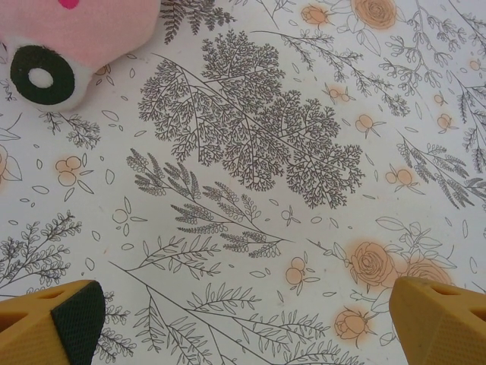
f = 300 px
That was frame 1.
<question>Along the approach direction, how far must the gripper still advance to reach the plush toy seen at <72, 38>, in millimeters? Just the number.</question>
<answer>89</answer>
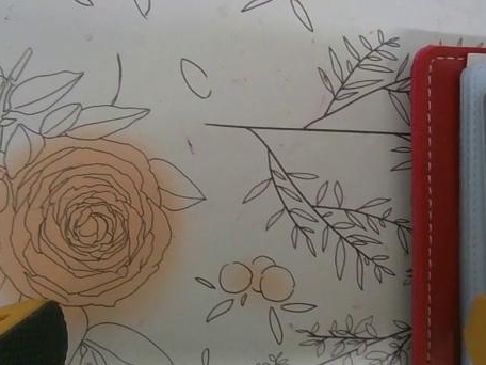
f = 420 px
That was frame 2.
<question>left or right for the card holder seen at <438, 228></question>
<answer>right</answer>
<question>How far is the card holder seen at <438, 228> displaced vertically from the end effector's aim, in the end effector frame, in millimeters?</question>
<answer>up: 17</answer>
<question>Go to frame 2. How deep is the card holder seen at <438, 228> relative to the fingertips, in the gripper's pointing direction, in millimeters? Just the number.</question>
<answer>12</answer>
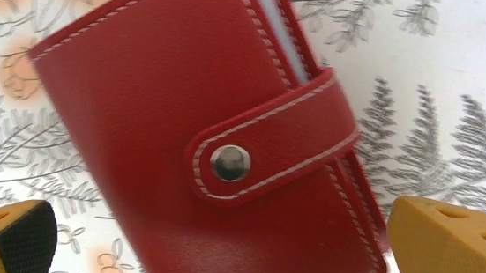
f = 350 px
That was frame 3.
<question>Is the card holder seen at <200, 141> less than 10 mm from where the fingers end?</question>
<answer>nope</answer>
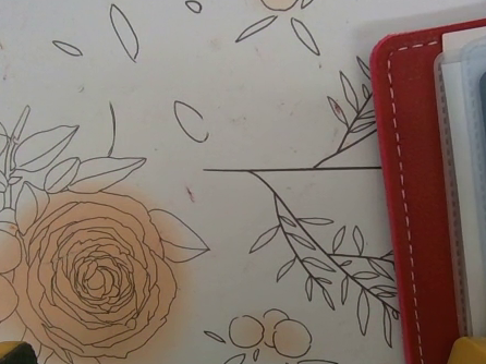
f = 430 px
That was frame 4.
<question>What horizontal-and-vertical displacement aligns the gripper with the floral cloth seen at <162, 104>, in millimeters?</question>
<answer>left: 18, then up: 50</answer>
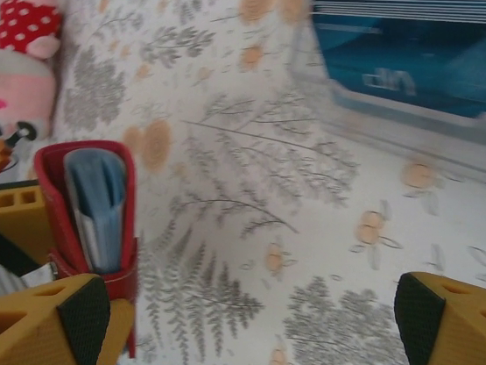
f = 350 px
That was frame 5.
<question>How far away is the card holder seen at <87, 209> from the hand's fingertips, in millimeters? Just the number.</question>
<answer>87</answer>
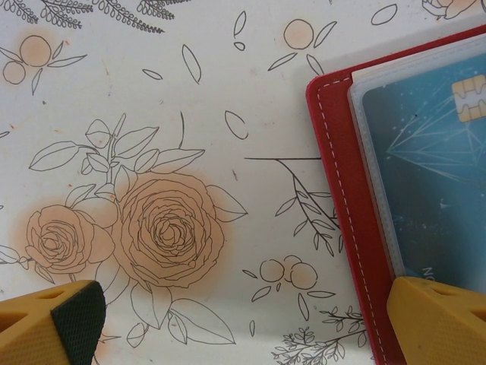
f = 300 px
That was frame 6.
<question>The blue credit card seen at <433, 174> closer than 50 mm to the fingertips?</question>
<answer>nope</answer>
